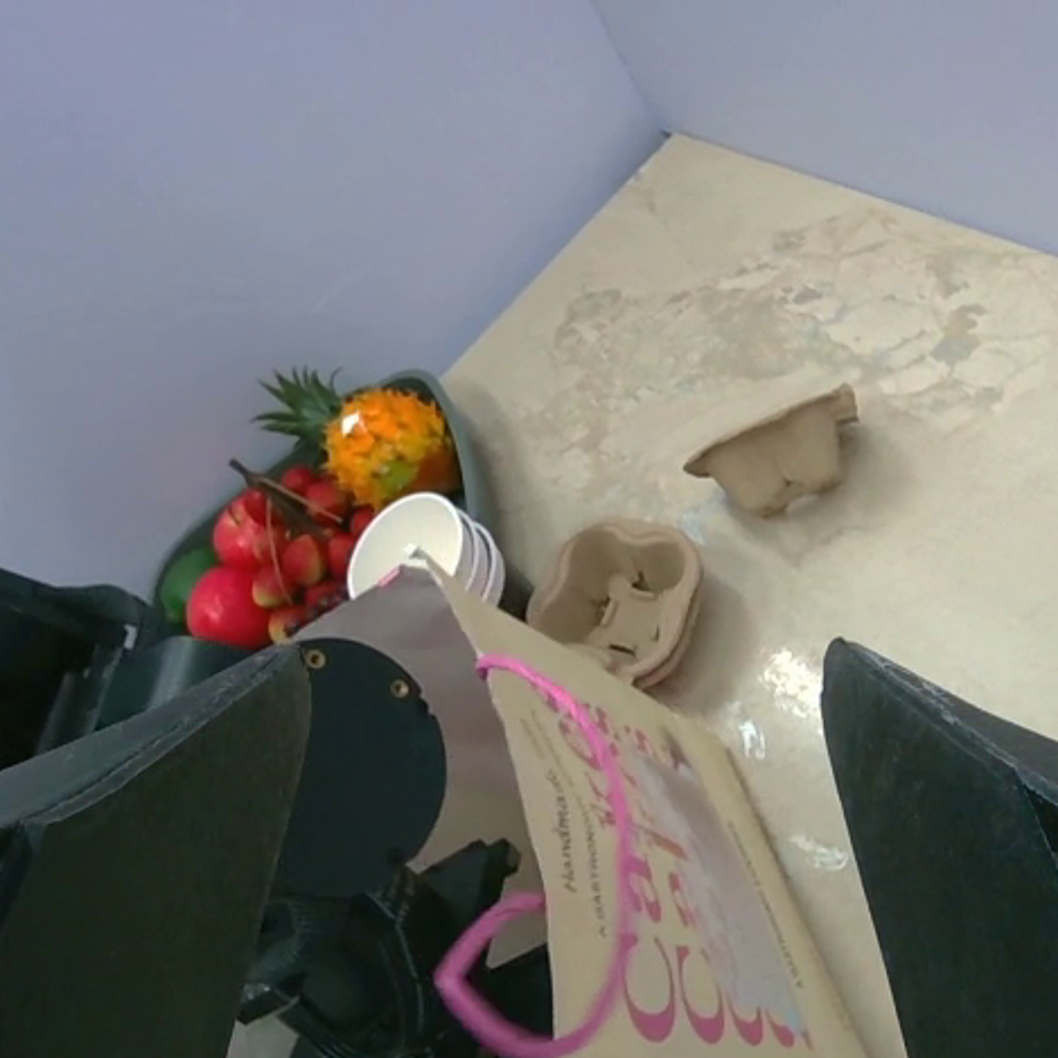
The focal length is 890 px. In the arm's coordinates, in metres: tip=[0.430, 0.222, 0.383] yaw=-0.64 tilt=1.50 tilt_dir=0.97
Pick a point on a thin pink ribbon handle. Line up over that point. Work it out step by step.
Thin pink ribbon handle: pixel (519, 1047)
Spot straight below the gripper: (962, 988)
Gap right in the picture ~ -0.074 m
Gap up in the picture ~ -0.044 m
Picture right, in the arm's axes = (cos(yaw), sin(yaw)) = (cos(-0.64), sin(-0.64)) = (0.802, -0.597)
Picture up, in the arm's axes = (-sin(yaw), cos(yaw)) = (0.597, 0.802)
Move = gap right * picture right + gap up * picture up = -0.074 * (0.802, -0.597) + (-0.044) * (0.597, 0.802) = (-0.086, 0.009) m
Goal = tip + move = (0.430, 0.222) + (-0.086, 0.009) = (0.344, 0.231) m
Length of the move = sqrt((-0.086)**2 + 0.009**2) = 0.086 m
Lined up already (within 0.02 m)? 0.086 >= 0.02, so no
